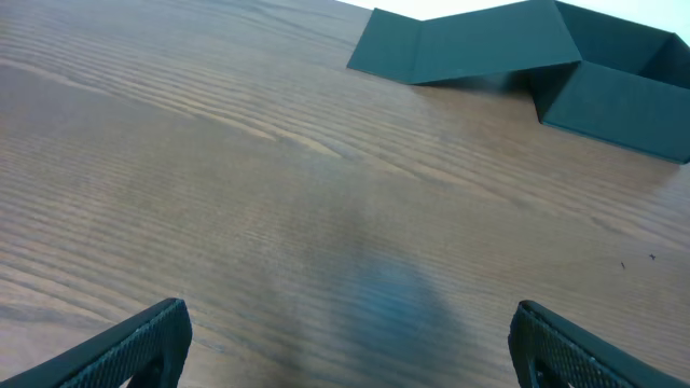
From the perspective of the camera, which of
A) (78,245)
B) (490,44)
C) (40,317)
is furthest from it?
(490,44)

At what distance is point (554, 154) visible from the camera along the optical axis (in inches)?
15.06

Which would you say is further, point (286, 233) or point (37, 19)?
point (37, 19)

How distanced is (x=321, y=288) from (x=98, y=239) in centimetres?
15.0

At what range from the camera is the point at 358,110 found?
37.0 cm

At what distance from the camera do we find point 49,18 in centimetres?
37.9

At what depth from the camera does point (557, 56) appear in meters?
0.366

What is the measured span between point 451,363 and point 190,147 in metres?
0.257

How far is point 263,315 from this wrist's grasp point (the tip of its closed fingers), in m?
0.137

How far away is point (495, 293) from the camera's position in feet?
0.834

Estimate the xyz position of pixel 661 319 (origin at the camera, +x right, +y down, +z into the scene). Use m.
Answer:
(0.240, 0.096, 0.265)

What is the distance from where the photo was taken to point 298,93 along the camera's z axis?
1.218ft

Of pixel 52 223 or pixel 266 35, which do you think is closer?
pixel 52 223

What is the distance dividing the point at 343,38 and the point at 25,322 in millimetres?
432

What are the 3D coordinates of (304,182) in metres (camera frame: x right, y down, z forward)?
(-0.036, -0.010, 0.291)

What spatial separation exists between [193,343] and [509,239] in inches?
9.64

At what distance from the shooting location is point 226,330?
0.205 meters

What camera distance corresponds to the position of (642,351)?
0.244 metres

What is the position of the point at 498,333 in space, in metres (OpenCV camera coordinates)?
(0.102, 0.094, 0.235)

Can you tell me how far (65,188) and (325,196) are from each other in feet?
0.615

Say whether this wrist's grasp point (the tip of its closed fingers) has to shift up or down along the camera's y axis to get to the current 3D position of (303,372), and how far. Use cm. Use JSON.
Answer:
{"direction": "down", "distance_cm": 6.8}

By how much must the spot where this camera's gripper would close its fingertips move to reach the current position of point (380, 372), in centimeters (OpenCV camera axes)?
(2.0, 7.1, 11.0)

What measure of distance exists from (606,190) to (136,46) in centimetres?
51.9

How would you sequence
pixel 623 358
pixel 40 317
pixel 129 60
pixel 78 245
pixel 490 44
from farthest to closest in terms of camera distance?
pixel 490 44
pixel 129 60
pixel 78 245
pixel 40 317
pixel 623 358

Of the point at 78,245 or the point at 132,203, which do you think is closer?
the point at 78,245

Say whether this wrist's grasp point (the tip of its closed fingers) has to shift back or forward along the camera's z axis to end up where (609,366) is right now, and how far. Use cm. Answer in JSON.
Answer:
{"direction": "back", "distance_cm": 3.4}

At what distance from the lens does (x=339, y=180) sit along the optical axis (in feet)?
0.983
